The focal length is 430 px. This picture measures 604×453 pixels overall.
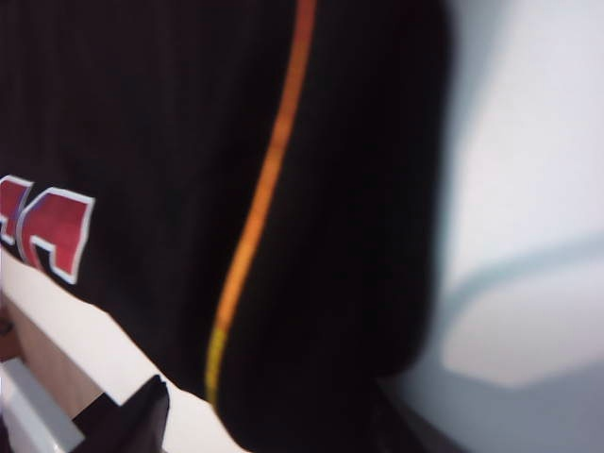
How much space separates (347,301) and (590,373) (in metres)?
0.05

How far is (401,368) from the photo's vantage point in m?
0.10

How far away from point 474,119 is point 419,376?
5.8cm

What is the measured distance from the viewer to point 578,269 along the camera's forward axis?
0.07 meters

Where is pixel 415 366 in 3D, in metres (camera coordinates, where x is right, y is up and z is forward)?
(0.025, -0.033, 0.100)

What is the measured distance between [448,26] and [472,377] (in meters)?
0.07

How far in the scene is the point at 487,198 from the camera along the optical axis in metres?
0.08

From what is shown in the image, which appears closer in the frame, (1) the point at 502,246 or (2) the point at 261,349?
(1) the point at 502,246

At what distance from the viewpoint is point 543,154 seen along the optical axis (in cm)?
7.2

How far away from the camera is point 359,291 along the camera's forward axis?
102mm

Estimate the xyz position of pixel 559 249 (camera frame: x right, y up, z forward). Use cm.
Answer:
(4.3, -0.4, 7.4)

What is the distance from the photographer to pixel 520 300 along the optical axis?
8.0 cm

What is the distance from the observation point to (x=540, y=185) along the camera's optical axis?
73mm

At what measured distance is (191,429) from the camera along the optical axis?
18.2cm

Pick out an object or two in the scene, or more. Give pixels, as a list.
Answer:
- yellow-orange piping [260, 208]

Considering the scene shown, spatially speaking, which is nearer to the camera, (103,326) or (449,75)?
(449,75)

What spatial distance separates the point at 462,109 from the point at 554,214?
0.02 m

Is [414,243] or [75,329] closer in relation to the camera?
[414,243]
